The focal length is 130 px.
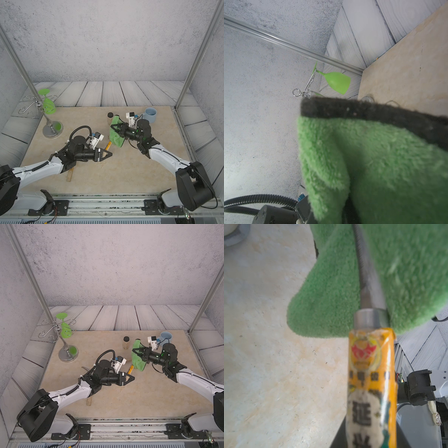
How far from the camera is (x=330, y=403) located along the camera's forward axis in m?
0.264

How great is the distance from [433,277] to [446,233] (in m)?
0.012

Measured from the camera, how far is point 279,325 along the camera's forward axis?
260 millimetres

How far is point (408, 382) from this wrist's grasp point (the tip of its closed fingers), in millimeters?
336

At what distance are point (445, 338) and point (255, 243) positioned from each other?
712 mm

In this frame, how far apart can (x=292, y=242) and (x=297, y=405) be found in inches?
14.21

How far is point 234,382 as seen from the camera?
0.194 meters

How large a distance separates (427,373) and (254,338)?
405mm

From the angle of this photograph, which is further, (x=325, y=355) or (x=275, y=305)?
(x=325, y=355)

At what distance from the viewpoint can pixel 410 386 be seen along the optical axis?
32.8 centimetres

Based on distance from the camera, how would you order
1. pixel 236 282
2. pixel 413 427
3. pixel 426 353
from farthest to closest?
pixel 426 353
pixel 413 427
pixel 236 282

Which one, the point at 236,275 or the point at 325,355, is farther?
the point at 325,355

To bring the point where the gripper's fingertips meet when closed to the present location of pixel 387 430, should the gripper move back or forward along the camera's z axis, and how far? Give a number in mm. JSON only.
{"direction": "back", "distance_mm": 47}

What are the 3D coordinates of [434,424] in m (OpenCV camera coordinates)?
(0.581, 0.495, 0.604)

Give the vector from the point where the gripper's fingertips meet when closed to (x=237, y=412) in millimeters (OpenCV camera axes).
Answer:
(-140, 34, 94)

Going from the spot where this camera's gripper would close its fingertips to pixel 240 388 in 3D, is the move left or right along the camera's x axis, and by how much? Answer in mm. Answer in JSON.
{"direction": "left", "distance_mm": 143}

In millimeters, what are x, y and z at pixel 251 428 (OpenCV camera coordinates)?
(-104, 111, 184)

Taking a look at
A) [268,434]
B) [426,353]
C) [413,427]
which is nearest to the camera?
[268,434]

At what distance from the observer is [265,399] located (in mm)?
205

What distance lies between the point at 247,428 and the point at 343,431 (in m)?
0.175

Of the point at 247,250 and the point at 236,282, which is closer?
the point at 236,282

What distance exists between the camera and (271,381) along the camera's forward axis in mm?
219

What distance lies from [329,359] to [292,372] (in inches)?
3.46

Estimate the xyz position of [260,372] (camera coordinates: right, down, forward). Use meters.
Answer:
(-0.107, 0.052, 0.215)

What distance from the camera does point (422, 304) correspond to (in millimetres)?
44

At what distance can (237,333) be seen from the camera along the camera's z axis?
21.8 cm

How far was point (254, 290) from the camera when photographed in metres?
0.257
